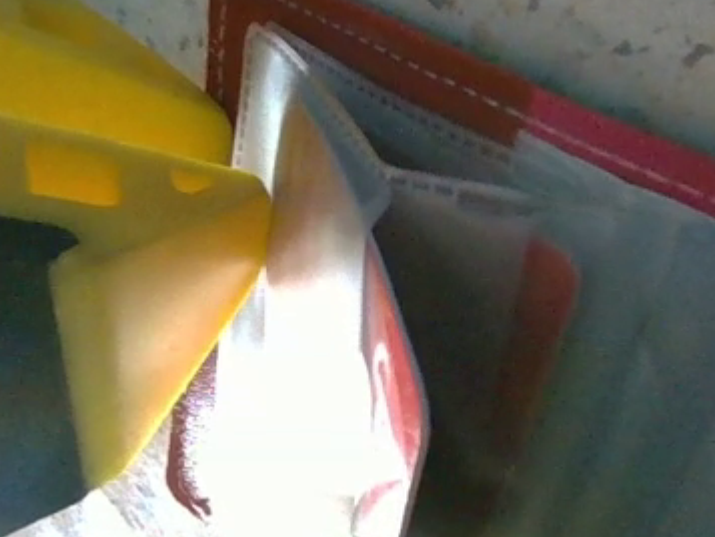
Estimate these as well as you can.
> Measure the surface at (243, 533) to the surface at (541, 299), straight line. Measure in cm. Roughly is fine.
About 9 cm.
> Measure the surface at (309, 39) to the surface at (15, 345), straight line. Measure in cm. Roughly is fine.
About 5 cm.
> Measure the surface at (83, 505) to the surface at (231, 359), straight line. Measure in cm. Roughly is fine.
About 11 cm.
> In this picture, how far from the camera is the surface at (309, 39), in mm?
About 102 mm.
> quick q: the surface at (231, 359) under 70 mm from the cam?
Nope.
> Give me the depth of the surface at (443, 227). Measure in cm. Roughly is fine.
About 9 cm.
